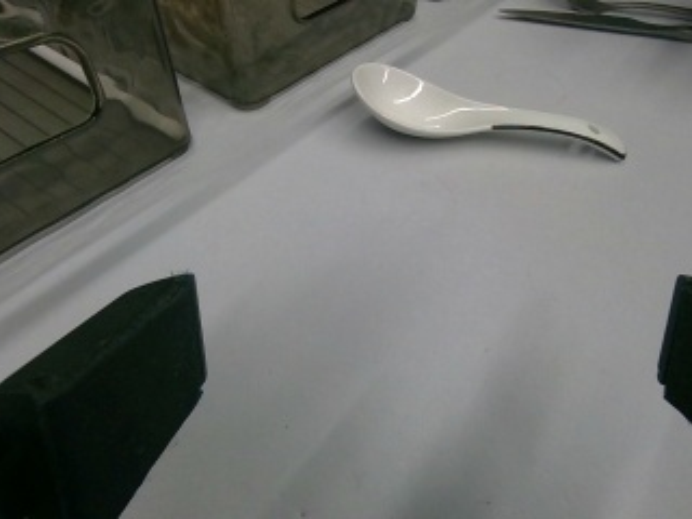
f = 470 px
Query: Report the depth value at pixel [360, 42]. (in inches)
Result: 10.5 in, roughly.
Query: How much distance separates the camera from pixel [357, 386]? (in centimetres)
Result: About 14.7 cm.
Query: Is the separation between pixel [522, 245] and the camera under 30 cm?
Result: Yes
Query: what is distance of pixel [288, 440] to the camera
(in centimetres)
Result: That's 13.7 cm.
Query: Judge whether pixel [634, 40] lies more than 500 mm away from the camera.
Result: No
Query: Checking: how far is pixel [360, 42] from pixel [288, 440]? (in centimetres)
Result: Roughly 22.0 cm in a straight line.
